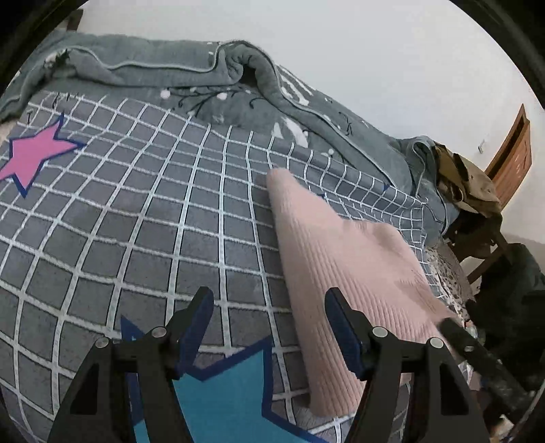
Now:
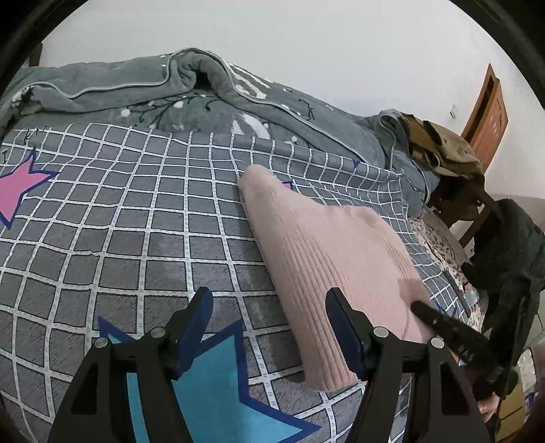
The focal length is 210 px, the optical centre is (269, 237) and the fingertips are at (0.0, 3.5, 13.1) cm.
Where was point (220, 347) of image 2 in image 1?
[249, 362]
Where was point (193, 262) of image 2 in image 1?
[227, 269]
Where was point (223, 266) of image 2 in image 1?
[256, 276]
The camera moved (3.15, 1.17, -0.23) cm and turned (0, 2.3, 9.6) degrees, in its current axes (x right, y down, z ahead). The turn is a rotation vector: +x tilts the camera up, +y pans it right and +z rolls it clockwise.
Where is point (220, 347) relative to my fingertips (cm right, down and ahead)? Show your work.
Same point in image 1: (249, 362)
Lens distortion: too large to triangulate
Estimated depth ~ 13.6 cm
Right of the camera ~ -3.6 cm
Down from the camera ~ 8.1 cm
Offset = (right, down, depth) - fingertips = (-3.6, 8.1, 13.6) - (0.0, 3.5, 13.1) = (-3.6, 4.6, 0.5) cm
Is that point where the fingertips would close? no
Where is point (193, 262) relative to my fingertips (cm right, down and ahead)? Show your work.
Same point in image 1: (227, 269)
Lens distortion: too large to triangulate
Estimated depth ~ 18.9 cm
Right of the camera ~ -7.2 cm
Down from the camera ~ 2.4 cm
Offset = (right, down, depth) - fingertips = (-7.2, 2.4, 18.9) - (0.0, 3.5, 13.1) = (-7.2, -1.1, 5.8) cm
Is that point where the fingertips would close? no
